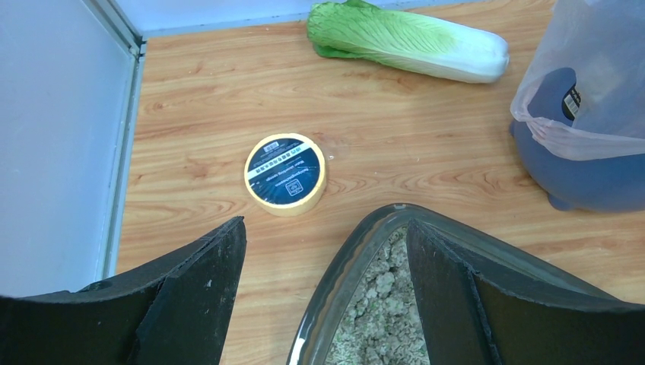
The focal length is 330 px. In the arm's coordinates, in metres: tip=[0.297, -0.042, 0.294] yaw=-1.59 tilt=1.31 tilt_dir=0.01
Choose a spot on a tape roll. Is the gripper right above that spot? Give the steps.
Tape roll: at (285, 167)
Going straight down, the gripper lands at: (338, 280)
Gap right in the picture: about -0.070 m
Gap up in the picture: about 0.151 m
Picture right, in the arm's axes = (cos(yaw), sin(yaw)) = (cos(-1.59), sin(-1.59)) = (-0.019, -1.000)
Picture up, in the arm's axes = (-sin(yaw), cos(yaw)) = (1.000, -0.019)
Move = gap right * picture right + gap up * picture up = -0.070 * (-0.019, -1.000) + 0.151 * (1.000, -0.019) = (0.152, 0.067) m
New position = tip + move = (0.297, -0.042) + (0.152, 0.067) = (0.449, 0.025) m
Distance to move = sqrt(0.152^2 + 0.067^2) = 0.166 m
Lined up (within 0.02 m)? 0.166 >= 0.02, so no
